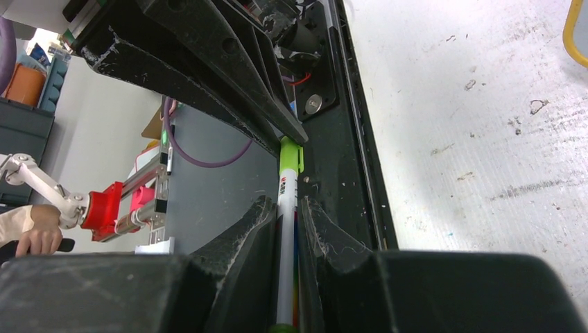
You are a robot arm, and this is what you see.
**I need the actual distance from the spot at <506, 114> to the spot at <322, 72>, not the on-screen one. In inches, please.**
9.3 inches.

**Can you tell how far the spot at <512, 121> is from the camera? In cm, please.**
25.6 centimetres.

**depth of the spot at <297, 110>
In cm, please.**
44.7 centimetres.

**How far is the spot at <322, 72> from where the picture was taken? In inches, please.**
16.8 inches.

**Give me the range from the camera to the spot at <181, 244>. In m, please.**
0.614 metres.

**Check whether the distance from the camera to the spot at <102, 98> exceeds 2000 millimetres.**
Yes.

